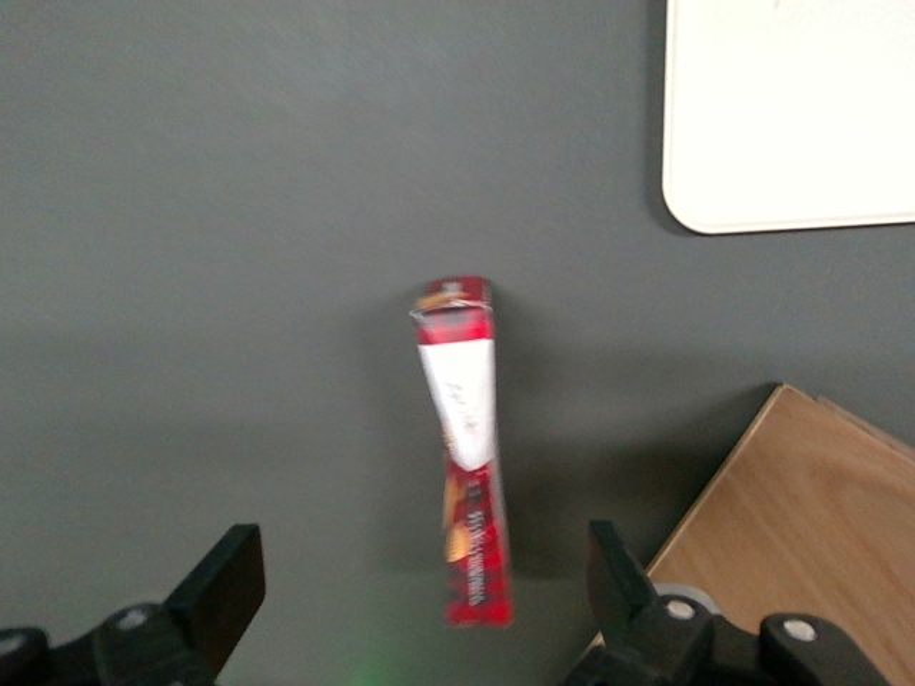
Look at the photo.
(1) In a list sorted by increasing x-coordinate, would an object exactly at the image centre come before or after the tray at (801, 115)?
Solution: Before.
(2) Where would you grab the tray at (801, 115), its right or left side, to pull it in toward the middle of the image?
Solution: Left.
